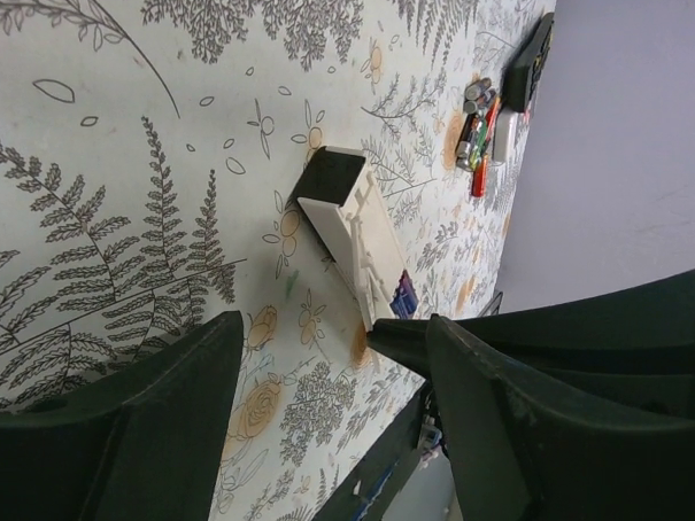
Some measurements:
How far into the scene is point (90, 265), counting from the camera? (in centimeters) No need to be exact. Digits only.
11
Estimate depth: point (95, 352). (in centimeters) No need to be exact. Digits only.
12
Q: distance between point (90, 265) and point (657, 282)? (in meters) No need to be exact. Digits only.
0.15
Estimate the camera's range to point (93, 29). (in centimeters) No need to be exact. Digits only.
10
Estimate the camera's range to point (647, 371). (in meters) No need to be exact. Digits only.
0.12
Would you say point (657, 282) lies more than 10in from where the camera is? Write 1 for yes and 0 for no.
0
